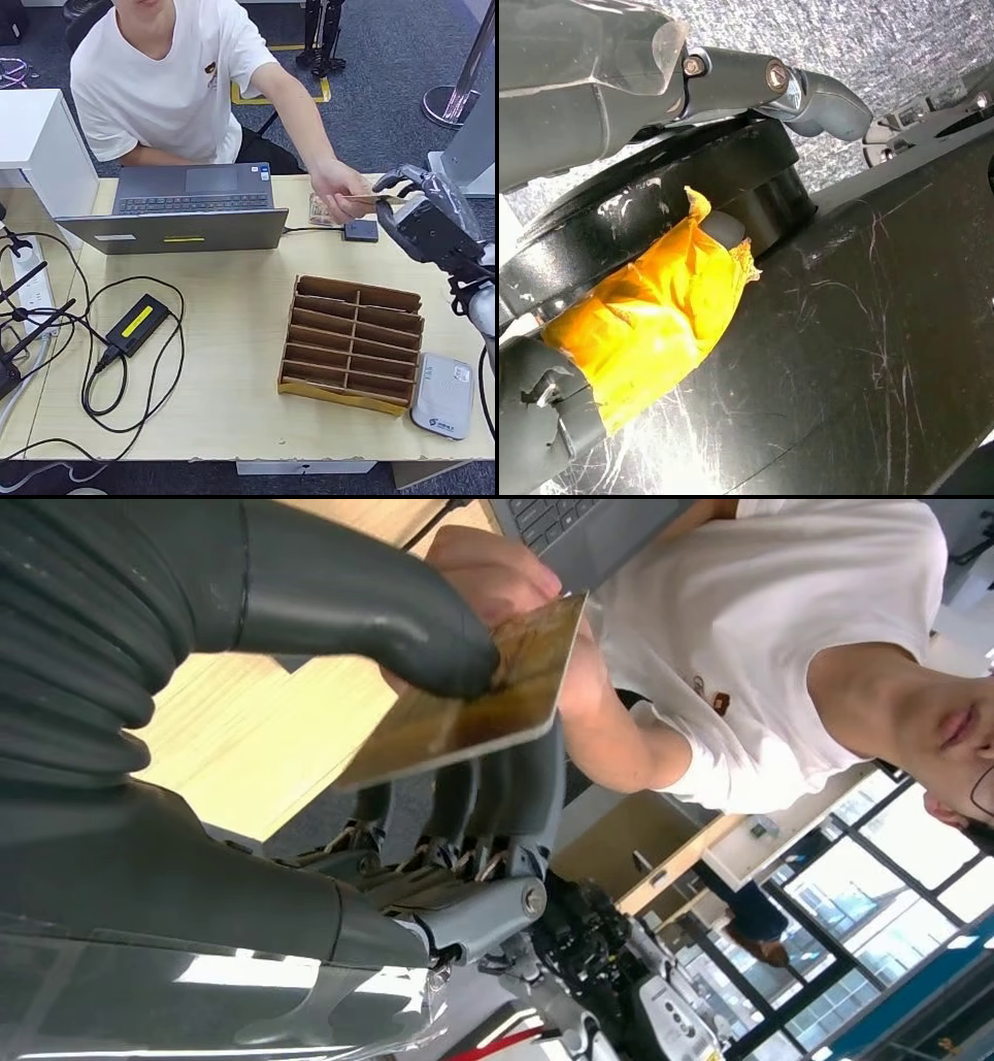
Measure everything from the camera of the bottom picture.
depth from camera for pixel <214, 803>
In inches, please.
About 19.7 inches
